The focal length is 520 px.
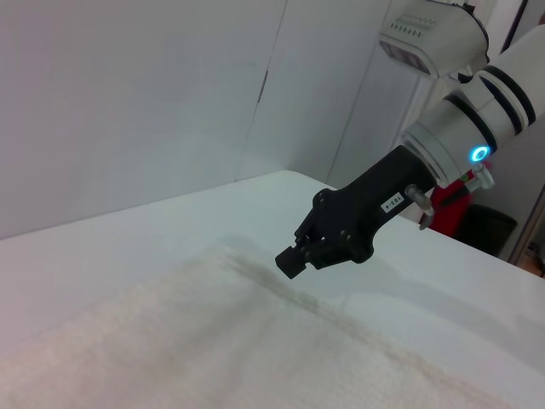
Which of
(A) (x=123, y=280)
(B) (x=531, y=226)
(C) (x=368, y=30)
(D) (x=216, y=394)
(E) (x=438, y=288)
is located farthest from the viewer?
(B) (x=531, y=226)

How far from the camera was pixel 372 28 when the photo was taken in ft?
3.086

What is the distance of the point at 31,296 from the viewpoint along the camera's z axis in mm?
366

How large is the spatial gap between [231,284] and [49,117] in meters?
0.201

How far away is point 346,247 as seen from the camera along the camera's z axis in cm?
39.9

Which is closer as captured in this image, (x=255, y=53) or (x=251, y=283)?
(x=251, y=283)

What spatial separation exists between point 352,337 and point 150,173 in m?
0.273

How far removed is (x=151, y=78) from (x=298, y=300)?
9.74 inches

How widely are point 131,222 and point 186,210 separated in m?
0.084

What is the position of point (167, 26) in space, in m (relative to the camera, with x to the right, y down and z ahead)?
(-0.091, -0.165, 0.479)

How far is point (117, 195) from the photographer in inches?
20.67

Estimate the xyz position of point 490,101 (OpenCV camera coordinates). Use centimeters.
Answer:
(16.0, -7.5, 37.5)

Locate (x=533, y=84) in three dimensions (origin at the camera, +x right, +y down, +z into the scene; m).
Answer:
(0.188, -0.086, 0.370)

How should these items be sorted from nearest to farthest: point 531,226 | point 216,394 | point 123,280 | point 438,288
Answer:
1. point 216,394
2. point 123,280
3. point 438,288
4. point 531,226

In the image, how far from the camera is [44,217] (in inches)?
17.85

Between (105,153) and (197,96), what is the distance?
13.3 centimetres

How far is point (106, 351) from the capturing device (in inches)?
13.04

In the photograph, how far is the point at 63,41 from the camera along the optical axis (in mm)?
391

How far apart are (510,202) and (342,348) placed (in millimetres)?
3047

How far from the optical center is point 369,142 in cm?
113.5

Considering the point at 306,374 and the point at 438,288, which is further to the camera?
the point at 438,288

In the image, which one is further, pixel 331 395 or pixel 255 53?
pixel 255 53

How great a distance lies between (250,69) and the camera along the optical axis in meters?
0.638
